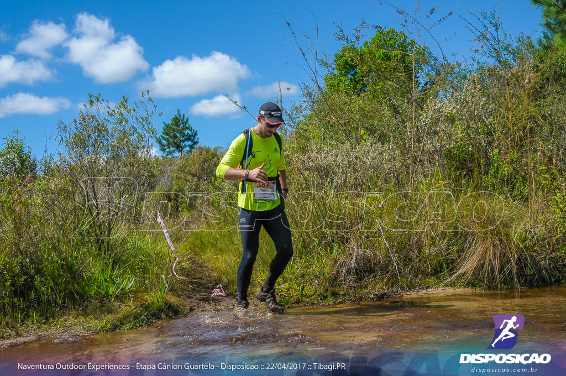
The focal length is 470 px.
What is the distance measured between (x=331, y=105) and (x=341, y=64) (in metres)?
13.5

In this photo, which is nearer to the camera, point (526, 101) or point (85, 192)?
point (85, 192)

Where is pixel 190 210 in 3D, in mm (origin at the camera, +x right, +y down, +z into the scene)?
(-2300, 556, 11758)

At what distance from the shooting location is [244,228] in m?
4.84

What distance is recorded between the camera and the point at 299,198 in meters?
6.64

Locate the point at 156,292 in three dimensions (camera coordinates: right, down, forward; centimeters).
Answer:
(-144, 120, 541)

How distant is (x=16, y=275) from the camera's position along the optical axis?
203 inches

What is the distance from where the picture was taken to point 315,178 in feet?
22.4

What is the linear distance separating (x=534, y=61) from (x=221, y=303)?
21.9 feet

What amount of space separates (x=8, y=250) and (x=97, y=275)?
0.97 metres

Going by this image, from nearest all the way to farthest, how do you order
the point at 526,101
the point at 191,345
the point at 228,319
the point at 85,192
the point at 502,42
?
the point at 191,345, the point at 228,319, the point at 85,192, the point at 526,101, the point at 502,42

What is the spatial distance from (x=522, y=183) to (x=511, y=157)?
0.44 metres

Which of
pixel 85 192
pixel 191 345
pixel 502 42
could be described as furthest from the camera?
pixel 502 42

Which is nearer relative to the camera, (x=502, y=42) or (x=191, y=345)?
(x=191, y=345)

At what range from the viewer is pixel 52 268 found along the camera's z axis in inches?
205

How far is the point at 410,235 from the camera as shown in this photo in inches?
245

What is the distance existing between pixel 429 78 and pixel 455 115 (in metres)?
0.85

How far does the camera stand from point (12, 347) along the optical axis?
4430 mm

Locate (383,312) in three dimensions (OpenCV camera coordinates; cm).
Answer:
(105, 130, 495)

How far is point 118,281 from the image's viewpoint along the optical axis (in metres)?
5.38

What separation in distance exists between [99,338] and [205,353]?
1.34m

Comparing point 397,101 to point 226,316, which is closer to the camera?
point 226,316

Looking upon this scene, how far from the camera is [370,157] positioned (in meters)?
6.80
